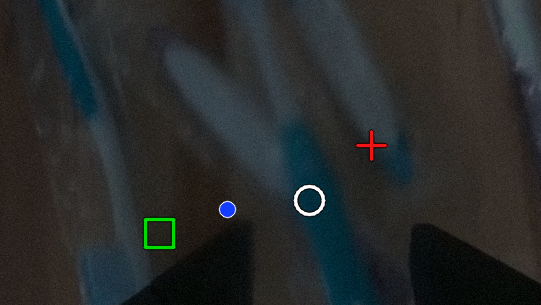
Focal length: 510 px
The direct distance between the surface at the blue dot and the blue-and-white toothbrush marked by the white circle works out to 24 millimetres.
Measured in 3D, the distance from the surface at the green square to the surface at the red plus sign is 66 millimetres.
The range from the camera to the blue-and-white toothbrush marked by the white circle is 138 millimetres.
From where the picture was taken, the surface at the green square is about 144 millimetres away.
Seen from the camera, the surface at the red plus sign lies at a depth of 149 millimetres.
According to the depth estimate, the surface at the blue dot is 145 millimetres from the camera.
